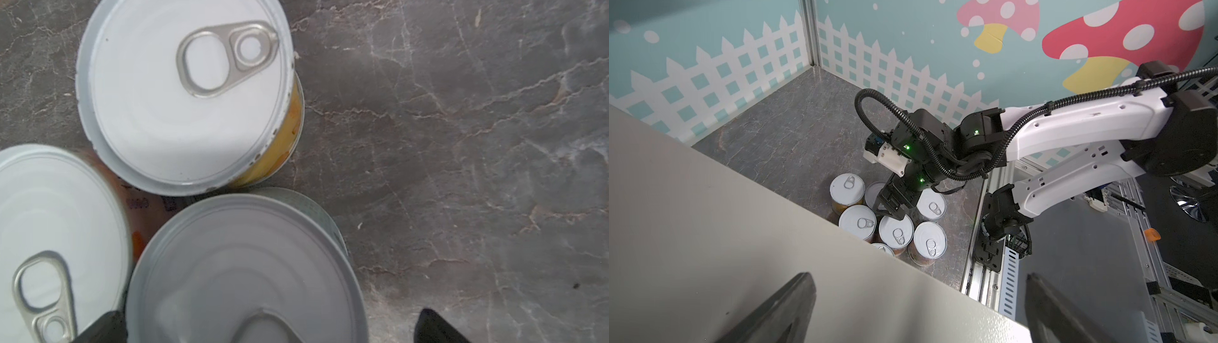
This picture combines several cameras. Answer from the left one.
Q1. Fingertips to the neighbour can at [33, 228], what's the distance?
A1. 88 mm

